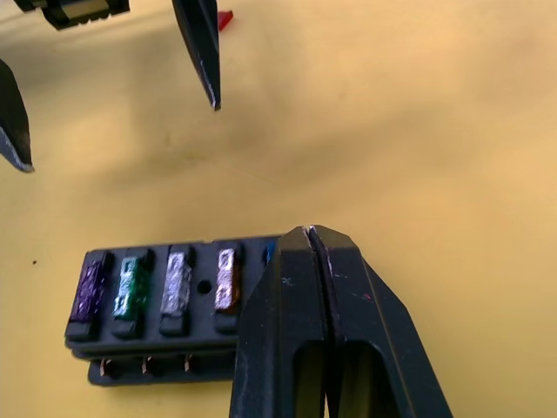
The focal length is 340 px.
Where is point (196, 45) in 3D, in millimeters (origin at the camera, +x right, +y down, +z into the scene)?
(-33, -65, 136)

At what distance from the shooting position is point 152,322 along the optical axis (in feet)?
0.381

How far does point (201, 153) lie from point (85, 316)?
0.103m

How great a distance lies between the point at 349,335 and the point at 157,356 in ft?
0.277

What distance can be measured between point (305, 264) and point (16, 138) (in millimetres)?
118

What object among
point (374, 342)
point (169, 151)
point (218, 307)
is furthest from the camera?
point (169, 151)

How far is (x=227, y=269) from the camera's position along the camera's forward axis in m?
0.120

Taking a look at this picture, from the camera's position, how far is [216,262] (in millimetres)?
125

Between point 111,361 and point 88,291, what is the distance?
1.06 inches

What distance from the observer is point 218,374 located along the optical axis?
11.9 centimetres

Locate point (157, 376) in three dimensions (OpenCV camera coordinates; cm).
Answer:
(-4.3, 6.0, 12.0)

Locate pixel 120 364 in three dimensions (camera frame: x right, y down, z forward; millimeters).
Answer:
(-57, 57, 122)

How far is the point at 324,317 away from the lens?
0.062 meters

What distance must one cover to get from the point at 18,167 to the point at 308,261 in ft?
0.377

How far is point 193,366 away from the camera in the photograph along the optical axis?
0.391ft

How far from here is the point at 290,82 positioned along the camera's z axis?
0.688 feet

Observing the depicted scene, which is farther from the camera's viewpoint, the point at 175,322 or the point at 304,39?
the point at 304,39

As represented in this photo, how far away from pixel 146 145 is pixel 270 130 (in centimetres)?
7.3

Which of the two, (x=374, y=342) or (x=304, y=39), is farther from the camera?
(x=304, y=39)

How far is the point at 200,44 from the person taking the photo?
0.136 m

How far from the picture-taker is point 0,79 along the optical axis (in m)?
0.129

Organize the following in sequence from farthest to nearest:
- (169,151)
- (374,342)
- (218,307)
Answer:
(169,151), (218,307), (374,342)
